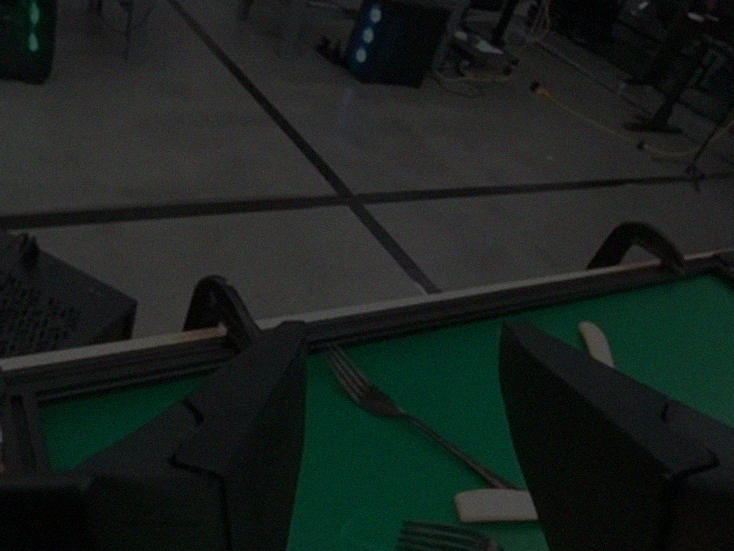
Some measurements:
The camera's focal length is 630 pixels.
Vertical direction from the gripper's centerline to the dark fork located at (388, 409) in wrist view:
down
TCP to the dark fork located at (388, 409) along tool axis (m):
0.293
